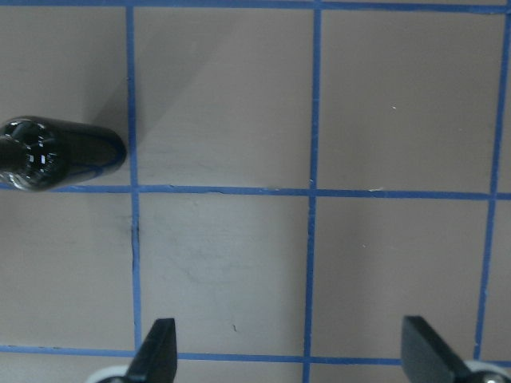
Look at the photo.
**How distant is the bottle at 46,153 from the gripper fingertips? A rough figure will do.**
11 inches

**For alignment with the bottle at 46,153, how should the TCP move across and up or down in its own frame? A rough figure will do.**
left 8 inches, then up 3 inches

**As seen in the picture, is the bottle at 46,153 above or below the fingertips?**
above

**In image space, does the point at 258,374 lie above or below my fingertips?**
below

